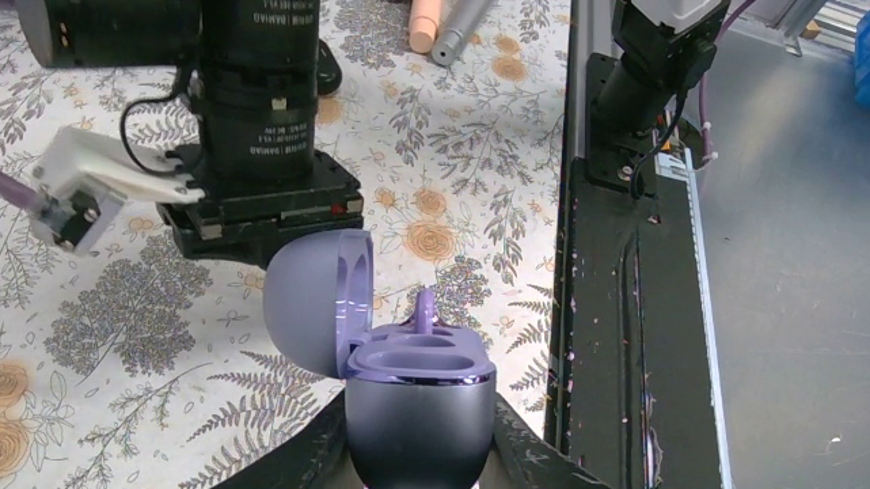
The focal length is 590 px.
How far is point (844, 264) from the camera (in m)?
0.57
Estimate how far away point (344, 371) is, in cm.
10.2
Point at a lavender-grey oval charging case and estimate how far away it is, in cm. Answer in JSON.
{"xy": [417, 368], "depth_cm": 9.7}
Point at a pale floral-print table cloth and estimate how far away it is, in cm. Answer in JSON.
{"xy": [65, 375], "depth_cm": 36.5}
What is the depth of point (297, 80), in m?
0.27
